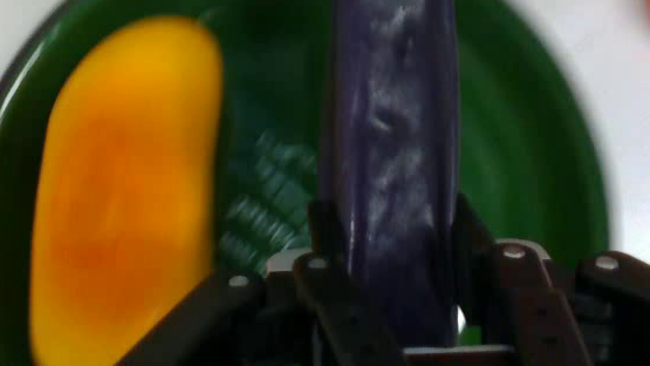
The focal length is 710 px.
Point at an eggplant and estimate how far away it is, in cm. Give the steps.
Location: (388, 150)
Edges: (325, 109), (458, 111)
Span in the image = √((458 - 325)² + (111 - 109)²) = 133 px
Actual span ≈ 3.5 cm
Depth = focal length × actual span / span in the image = 710 × 3.5 / 133 = 18.7 cm
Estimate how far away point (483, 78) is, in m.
0.260
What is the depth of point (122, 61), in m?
0.234
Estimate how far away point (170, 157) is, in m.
0.226
